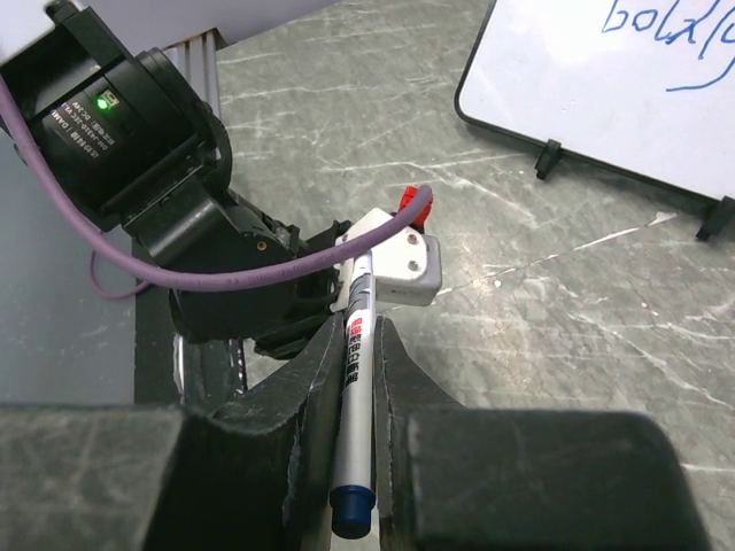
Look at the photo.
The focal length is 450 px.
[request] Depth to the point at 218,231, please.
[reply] 0.191 metres
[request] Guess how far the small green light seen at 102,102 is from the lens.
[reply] 0.205 metres
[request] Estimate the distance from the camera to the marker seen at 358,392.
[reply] 0.120 metres
